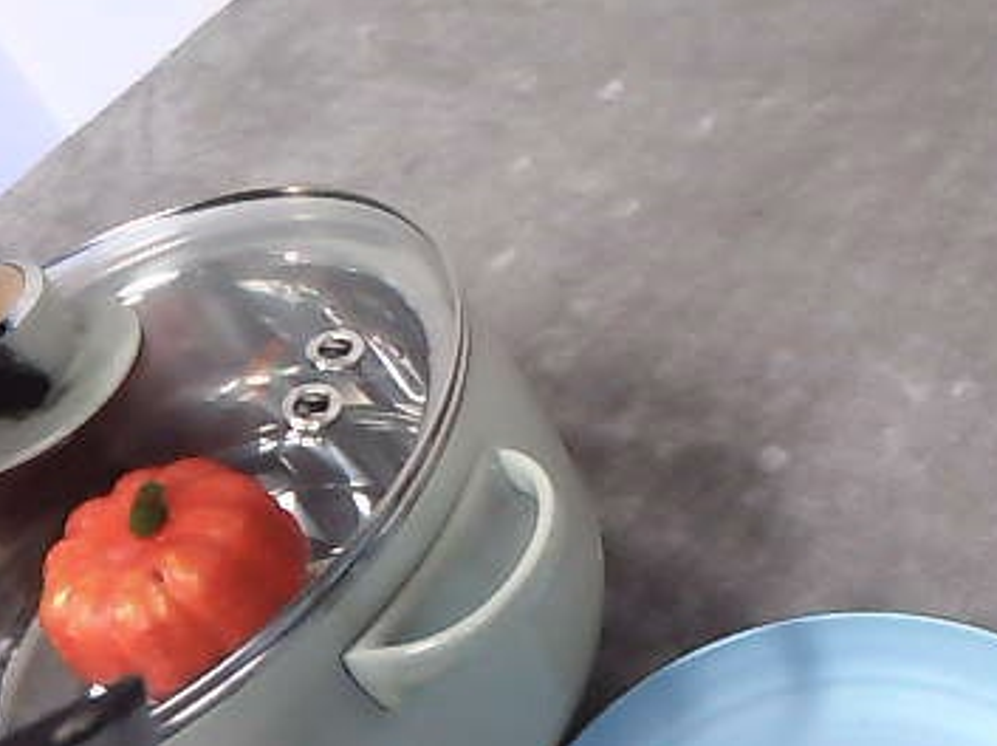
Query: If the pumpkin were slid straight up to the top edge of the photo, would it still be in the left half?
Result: yes
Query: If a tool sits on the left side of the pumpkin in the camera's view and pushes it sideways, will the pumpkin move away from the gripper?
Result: no
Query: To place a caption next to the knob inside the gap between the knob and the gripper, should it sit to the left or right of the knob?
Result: right
